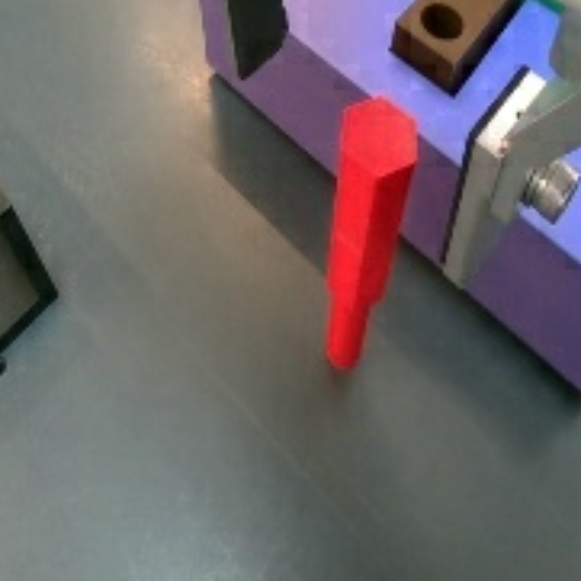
### Could you estimate how far the spot at pixel (245, 518) is from the camera? No need to be exact. Spell it out.
Nineteen centimetres

### Which is nearest the camera out of the spot at pixel (508, 197) and the spot at pixel (409, 101)?
The spot at pixel (508, 197)

### What distance is the spot at pixel (402, 521) from the camera at? No need to be exact. Spell it out.
Nineteen centimetres

### the depth at the spot at pixel (56, 524)? No need to be exact. Spell it out.
Nineteen centimetres

